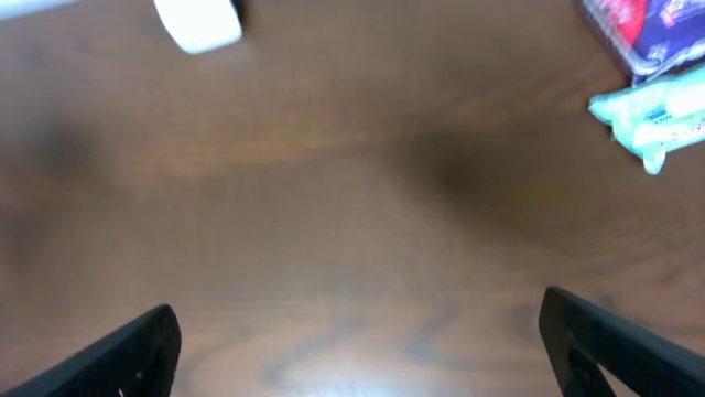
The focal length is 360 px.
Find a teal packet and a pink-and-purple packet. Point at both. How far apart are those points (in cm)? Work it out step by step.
Teal packet: at (652, 111), depth: about 32.8 cm
Pink-and-purple packet: at (652, 29), depth: about 32.4 cm
Difference across the image: about 7.5 cm
Depth difference = 32.8 - 32.4 = 0.4 cm
Distance = sqrt(difference across the image^2 + depth difference^2) = sqrt(7.5^2 + 0.4^2) = 7.5 cm
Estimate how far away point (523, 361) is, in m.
0.308
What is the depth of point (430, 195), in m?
0.366
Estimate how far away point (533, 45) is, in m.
0.395
